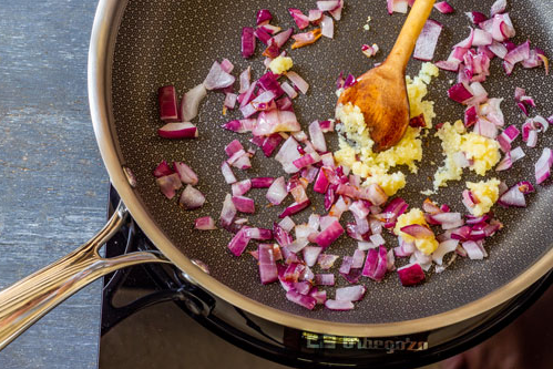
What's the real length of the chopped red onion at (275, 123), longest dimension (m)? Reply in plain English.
It measures roughly 0.025 meters.
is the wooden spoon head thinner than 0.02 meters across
no
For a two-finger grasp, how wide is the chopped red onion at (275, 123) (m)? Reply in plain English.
That'd be about 0.012 meters.
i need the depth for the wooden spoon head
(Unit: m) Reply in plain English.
About 0.475 meters from the camera.
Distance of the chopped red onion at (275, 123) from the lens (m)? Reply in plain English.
Somewhere near 0.494 meters.
